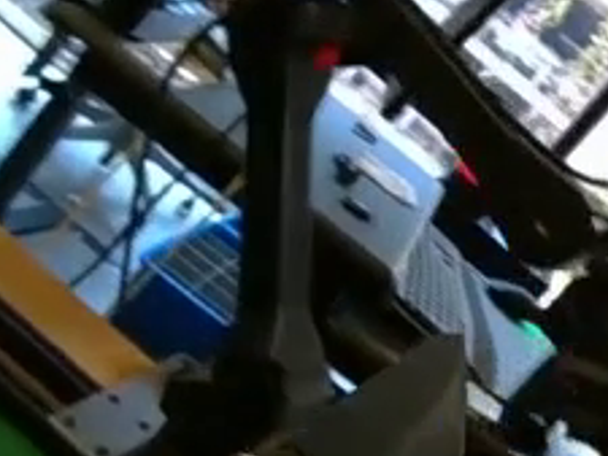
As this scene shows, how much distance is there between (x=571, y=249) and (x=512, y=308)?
0.99 metres

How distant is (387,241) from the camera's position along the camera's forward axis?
1.07 meters

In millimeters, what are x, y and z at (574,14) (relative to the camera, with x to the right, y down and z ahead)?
(1047, -841, 3301)

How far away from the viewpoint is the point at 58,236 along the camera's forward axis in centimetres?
280.3

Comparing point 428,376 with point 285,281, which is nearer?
point 428,376

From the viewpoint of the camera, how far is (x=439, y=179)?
1507 mm

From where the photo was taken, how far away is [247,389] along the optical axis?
0.61 m

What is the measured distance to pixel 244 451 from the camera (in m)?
0.61

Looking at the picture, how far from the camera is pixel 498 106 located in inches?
21.60

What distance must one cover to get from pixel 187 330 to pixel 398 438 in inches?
96.28

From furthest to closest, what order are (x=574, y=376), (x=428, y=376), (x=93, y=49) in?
(x=93, y=49) > (x=574, y=376) > (x=428, y=376)

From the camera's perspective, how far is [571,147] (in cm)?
339.5

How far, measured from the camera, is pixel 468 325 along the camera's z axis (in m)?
1.16

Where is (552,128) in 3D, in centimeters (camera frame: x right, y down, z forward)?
(98.8, -40.3, 340.1)

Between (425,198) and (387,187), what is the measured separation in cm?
13.9

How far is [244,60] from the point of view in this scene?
632 mm

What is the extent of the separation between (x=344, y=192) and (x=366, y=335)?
18.7 centimetres

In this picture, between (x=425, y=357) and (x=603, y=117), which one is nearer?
(x=425, y=357)

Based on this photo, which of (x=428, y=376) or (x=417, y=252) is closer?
(x=428, y=376)

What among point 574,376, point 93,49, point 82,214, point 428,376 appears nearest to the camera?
point 428,376

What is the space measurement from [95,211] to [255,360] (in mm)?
2466

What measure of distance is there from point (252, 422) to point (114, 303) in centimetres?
201.6

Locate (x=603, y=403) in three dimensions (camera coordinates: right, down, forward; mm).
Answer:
(146, 87, 409)
